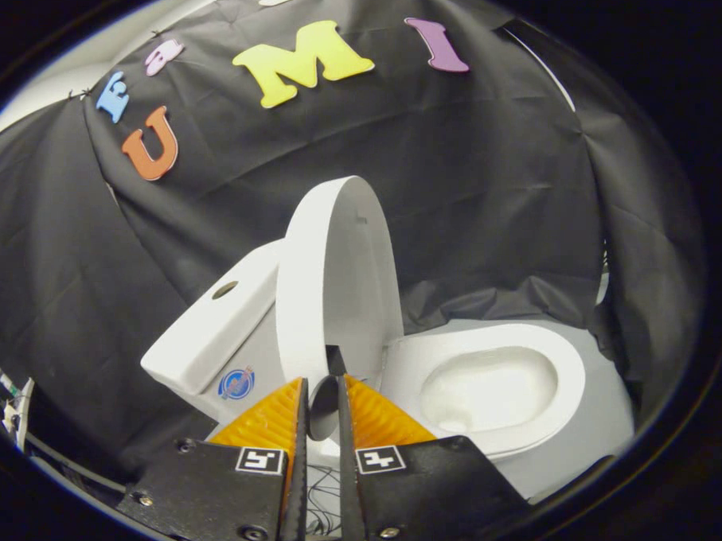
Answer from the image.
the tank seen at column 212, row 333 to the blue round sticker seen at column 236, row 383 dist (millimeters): 73
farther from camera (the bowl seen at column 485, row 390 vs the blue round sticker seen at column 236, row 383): bowl
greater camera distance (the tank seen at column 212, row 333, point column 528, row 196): point column 528, row 196
